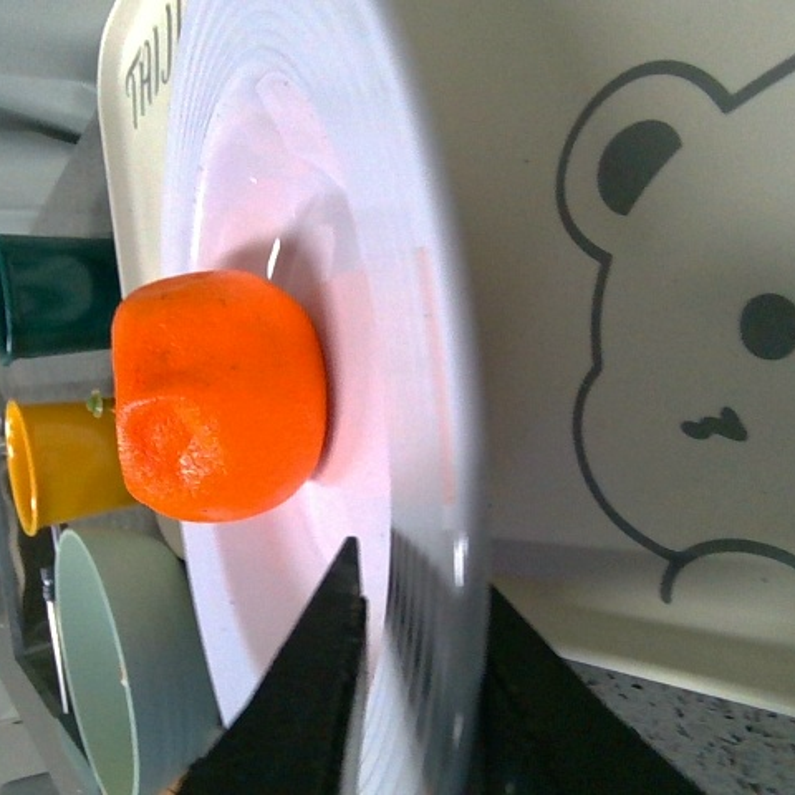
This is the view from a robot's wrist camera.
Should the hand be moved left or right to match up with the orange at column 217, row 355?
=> left
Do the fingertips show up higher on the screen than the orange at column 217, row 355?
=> no
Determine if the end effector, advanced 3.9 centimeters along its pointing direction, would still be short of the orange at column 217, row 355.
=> yes
